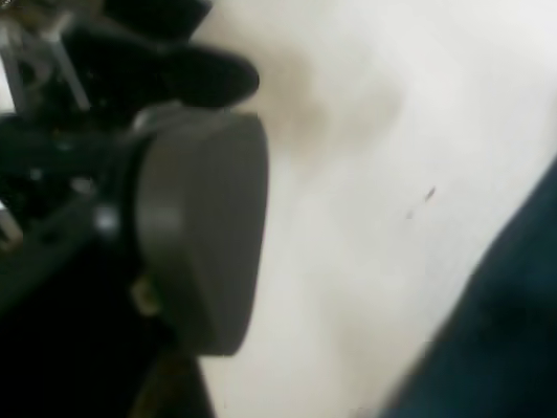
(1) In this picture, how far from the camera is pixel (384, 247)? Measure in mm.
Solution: 314 millimetres
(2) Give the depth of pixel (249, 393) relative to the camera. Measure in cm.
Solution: 36 centimetres
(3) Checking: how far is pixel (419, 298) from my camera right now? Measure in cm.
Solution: 28 centimetres
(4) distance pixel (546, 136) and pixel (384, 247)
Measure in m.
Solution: 0.11 metres
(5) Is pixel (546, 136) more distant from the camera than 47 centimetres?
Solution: no
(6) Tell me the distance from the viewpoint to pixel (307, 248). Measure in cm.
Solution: 36 centimetres
